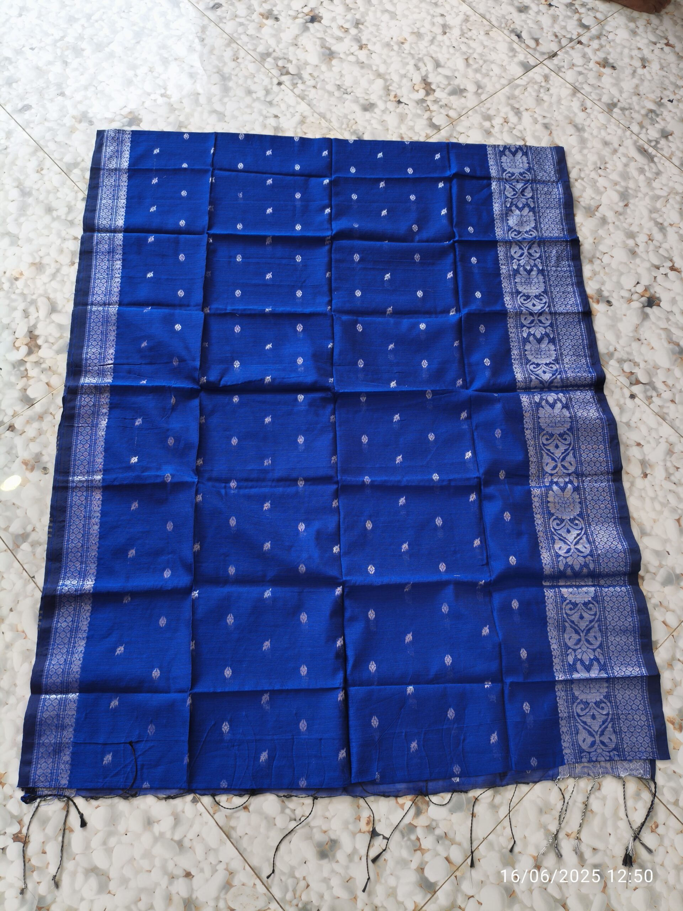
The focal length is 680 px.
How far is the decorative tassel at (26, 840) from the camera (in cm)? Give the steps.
Endpoints: (60, 792), (56, 889)
Real size ≈ 16.1 cm
Size in the image = sqrt((60 - 56)^2 + (889 - 792)^2) = 97 px
Distance from the camera = focal length * real size / size in the image = 680 * 16.1 / 97 = 112.9 cm
